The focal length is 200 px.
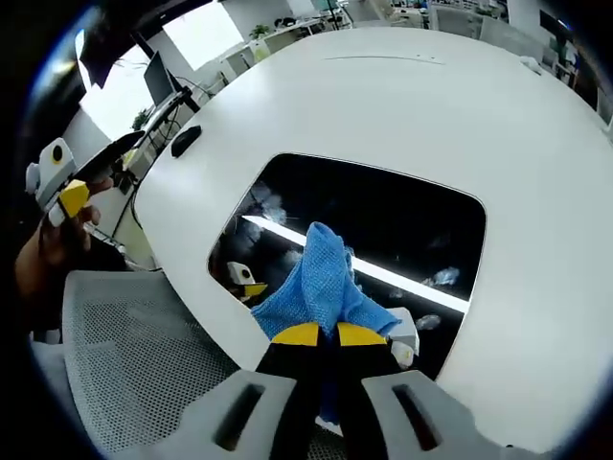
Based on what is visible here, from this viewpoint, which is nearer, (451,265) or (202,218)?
(451,265)

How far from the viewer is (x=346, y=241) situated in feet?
0.491

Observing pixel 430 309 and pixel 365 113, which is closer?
pixel 430 309

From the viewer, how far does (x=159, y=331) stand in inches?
5.99

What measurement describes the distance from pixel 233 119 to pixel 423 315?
0.452 meters

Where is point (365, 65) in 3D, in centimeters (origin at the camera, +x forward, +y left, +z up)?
(30.1, -10.2, 34.6)

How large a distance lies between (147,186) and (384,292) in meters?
0.617

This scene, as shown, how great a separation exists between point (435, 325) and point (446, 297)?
20 mm

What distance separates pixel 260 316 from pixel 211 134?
1.344 ft

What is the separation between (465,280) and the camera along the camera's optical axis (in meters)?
0.106

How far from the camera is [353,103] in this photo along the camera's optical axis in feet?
0.778

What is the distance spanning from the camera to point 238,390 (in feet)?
0.151

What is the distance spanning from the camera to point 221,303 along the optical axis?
16.7 cm

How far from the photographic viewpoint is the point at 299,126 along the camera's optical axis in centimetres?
24.5

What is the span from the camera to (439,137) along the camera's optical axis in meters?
0.168

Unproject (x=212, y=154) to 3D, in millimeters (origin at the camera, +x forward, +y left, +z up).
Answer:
(303, 184, 138)

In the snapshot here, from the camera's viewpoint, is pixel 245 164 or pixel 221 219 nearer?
pixel 221 219
